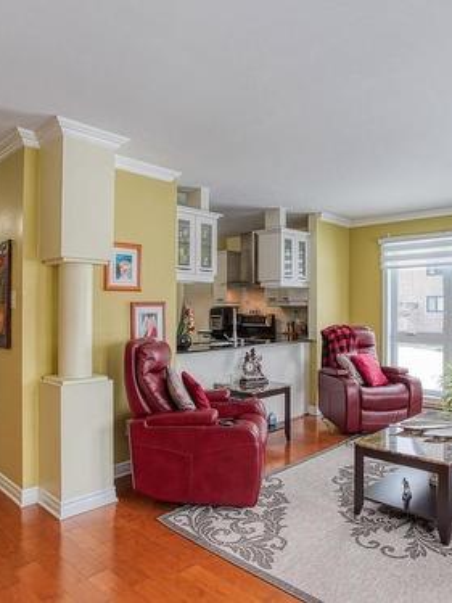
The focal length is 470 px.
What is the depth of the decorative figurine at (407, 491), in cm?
282.2
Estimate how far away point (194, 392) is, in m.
3.34
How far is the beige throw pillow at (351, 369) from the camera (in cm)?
464.5
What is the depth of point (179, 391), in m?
3.12
